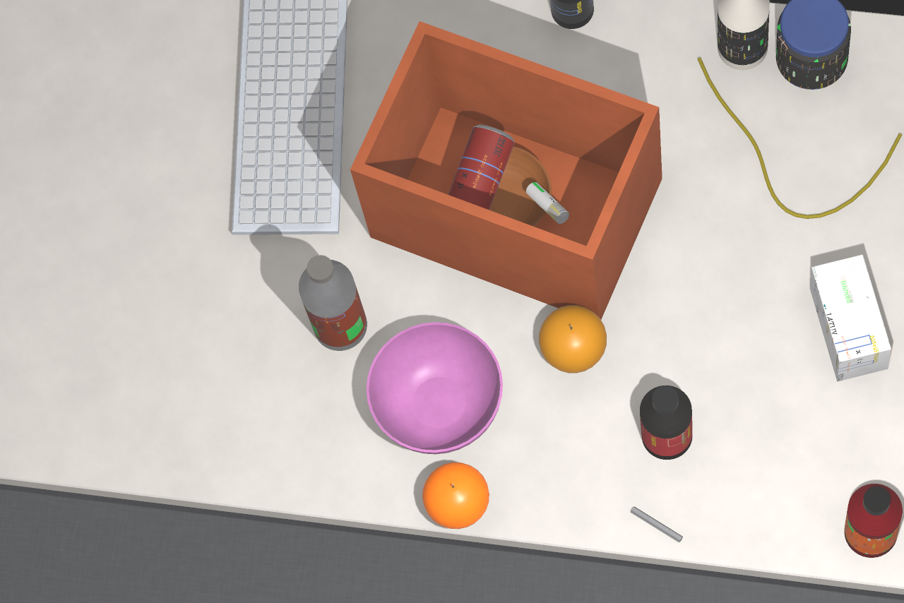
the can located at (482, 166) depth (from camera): 3.59m.
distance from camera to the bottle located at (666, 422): 3.45m.
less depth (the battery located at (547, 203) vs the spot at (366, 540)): The battery located at (547, 203).
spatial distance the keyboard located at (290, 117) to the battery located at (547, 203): 0.35m.
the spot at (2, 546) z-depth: 4.22m.
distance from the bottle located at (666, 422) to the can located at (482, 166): 0.39m.
